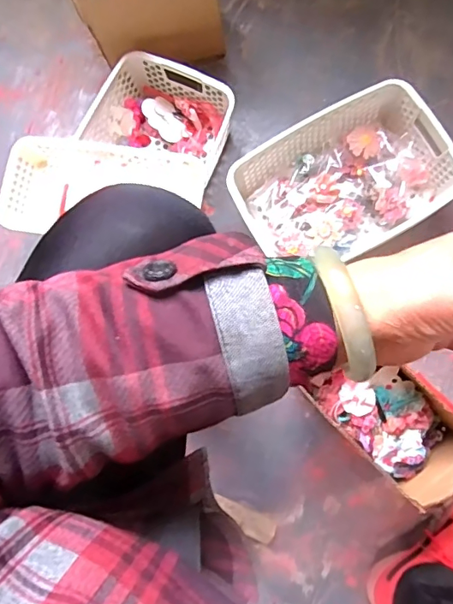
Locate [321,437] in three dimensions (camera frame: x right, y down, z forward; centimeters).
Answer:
(13.7, 19.4, 71.5)

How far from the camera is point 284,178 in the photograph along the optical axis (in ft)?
2.351

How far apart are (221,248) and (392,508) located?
1.968ft

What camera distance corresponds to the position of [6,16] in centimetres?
83.7

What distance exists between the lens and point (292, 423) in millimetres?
723

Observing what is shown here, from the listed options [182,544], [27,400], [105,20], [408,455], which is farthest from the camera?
[105,20]

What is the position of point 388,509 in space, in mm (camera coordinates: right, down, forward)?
(228, 291, 702)

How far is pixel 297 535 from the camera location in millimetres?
722

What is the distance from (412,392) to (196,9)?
0.608 m

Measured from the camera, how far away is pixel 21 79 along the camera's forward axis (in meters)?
0.829

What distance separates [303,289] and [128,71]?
24.85 inches

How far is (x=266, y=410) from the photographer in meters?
0.731

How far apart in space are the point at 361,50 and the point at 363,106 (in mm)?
161

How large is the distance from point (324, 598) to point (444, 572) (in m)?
0.199

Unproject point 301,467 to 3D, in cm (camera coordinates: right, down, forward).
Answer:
(10.9, 23.6, 71.7)

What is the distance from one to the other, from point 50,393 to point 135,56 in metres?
0.637

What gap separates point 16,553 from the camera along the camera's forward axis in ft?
0.687

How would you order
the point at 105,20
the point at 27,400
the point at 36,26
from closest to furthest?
the point at 27,400
the point at 105,20
the point at 36,26

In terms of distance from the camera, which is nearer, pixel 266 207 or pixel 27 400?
pixel 27 400

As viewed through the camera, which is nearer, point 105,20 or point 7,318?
point 7,318

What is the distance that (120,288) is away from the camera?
247mm

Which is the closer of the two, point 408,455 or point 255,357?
point 255,357

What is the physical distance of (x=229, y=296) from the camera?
237mm
